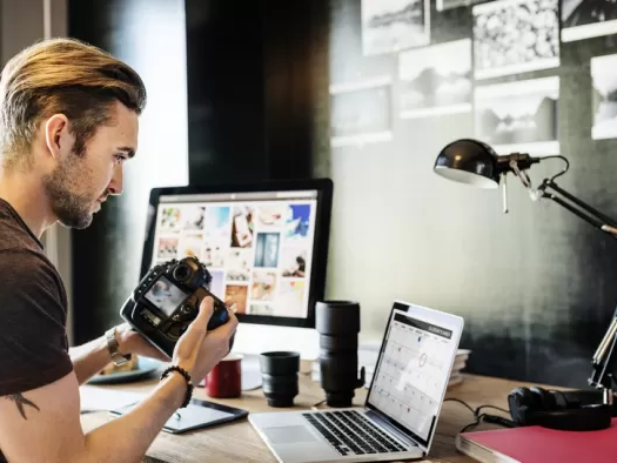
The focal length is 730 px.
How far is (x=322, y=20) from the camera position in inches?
76.1

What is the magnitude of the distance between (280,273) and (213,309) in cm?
38

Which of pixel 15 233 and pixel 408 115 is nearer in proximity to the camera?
pixel 15 233

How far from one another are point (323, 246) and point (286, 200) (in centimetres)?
14

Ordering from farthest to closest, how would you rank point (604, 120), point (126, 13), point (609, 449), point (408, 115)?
point (126, 13)
point (408, 115)
point (604, 120)
point (609, 449)

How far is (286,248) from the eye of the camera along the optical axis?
5.10 feet

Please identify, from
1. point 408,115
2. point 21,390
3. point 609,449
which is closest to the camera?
point 21,390

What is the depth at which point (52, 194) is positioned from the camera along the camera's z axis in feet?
3.49

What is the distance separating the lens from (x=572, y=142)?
152cm

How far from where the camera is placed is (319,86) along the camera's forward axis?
1.95m

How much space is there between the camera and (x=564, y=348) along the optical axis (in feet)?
5.07

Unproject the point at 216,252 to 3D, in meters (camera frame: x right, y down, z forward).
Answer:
(-0.21, 0.05, 1.65)

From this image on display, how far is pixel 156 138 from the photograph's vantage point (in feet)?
6.77

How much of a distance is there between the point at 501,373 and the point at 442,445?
526 millimetres

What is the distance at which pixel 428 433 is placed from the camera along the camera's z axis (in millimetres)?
1092

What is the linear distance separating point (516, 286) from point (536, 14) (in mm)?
577

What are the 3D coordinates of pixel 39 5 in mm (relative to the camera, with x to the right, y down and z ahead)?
(-769, -647, 2074)

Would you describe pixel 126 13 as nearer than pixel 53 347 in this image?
No

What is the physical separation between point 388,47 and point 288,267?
2.07 ft

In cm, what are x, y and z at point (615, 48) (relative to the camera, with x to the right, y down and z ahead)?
(60, -36, 146)

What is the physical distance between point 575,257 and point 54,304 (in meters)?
1.07

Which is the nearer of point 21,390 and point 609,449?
point 21,390

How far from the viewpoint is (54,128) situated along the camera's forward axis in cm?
102
